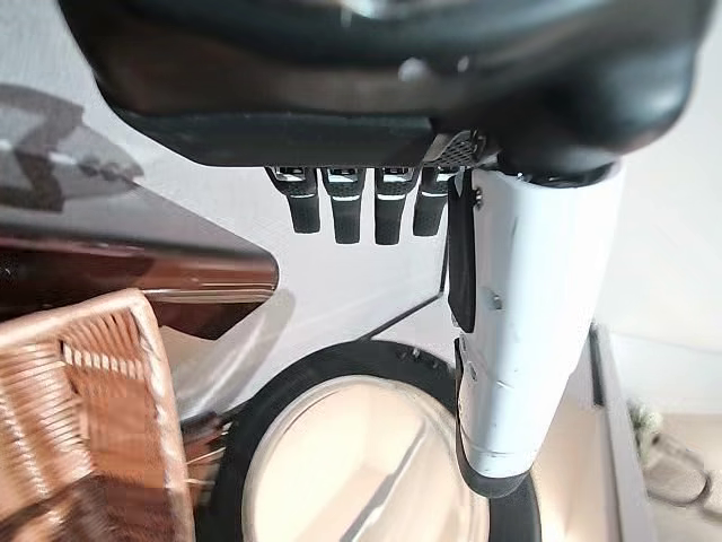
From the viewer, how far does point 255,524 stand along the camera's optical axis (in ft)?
1.346

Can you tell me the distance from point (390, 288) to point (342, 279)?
12.67 inches

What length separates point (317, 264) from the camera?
0.973m

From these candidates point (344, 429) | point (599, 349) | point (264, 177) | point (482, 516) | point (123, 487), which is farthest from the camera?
point (599, 349)

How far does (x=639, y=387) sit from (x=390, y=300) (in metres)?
0.975

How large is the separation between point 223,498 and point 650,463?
4.504 ft

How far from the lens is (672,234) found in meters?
1.211

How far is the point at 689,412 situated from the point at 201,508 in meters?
1.605

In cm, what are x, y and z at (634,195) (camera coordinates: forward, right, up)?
(121.8, 87.5, 23.3)

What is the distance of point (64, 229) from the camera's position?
0.751 ft

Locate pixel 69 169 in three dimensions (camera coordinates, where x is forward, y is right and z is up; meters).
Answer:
(0.483, -0.405, 0.128)

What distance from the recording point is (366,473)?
539 mm

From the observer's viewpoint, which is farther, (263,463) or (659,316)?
(659,316)

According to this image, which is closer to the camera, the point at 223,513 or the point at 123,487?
the point at 123,487

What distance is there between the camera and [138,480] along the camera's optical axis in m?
0.261

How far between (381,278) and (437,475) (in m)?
0.874

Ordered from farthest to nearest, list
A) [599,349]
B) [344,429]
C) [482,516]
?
[599,349] > [344,429] > [482,516]

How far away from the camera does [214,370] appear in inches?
29.64

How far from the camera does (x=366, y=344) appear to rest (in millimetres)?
591

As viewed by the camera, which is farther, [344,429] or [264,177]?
[264,177]

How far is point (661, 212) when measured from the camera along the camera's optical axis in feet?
3.952

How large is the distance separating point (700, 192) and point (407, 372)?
3.982 ft

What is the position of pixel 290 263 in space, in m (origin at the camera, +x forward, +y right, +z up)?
(0.882, -0.200, 0.005)
